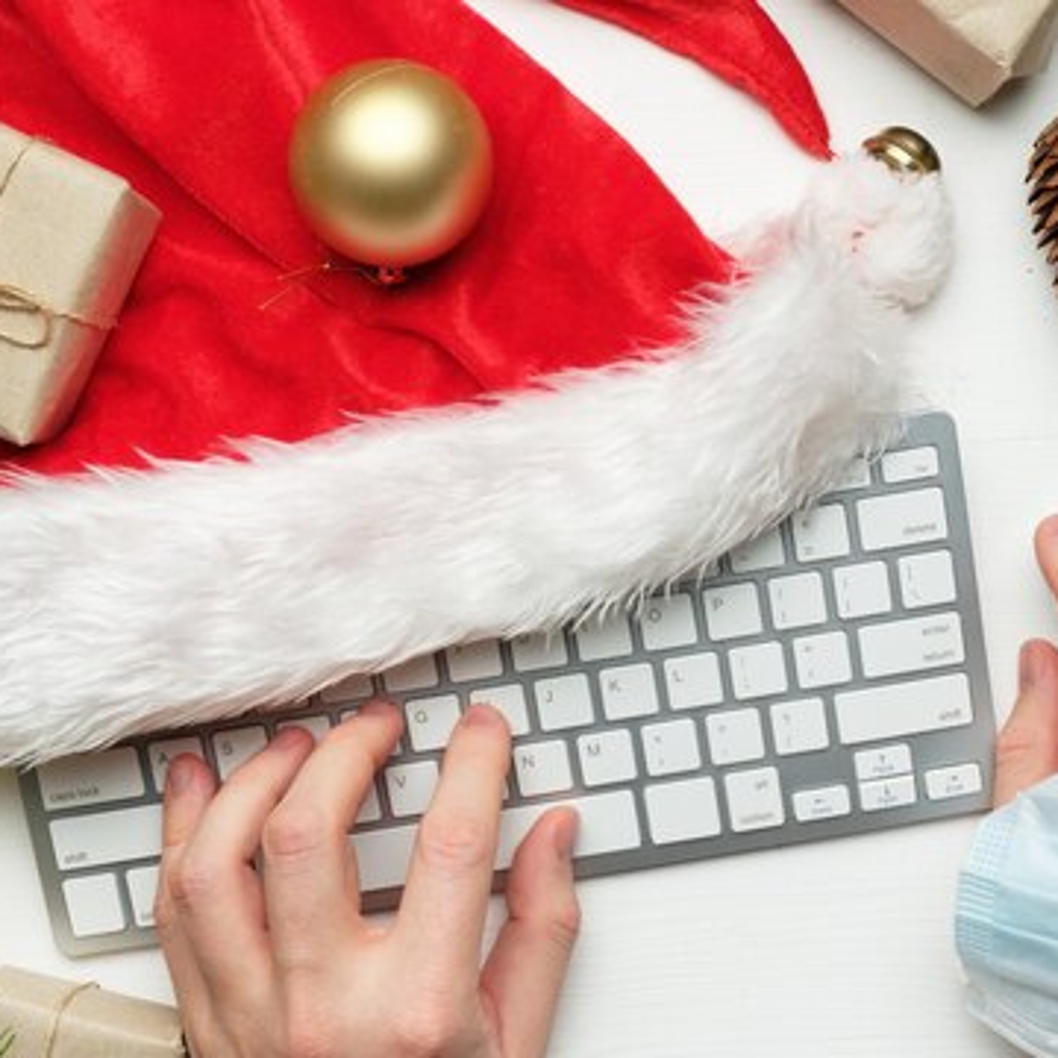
**Question:** How far is pixel (536,774) to the white computer keyboard seen at (639,715)? In cm, please.
**Answer:** 3.5

**Question:** In this picture, how far from the camera is the white computer keyboard? In cm, please.
**Answer:** 68.5

**Question:** I want to know how far pixel (448,442) is from pixel (659,239). In cm, please.
**Answer:** 9.0

